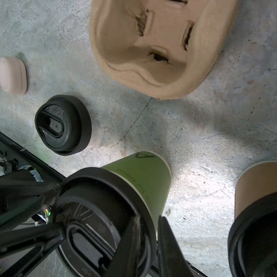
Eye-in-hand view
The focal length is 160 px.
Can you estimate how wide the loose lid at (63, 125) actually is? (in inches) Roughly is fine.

3 in

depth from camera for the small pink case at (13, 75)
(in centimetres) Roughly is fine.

26 cm

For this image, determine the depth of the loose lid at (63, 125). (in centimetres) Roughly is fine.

23 cm

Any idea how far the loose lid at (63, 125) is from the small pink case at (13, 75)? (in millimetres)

132 mm

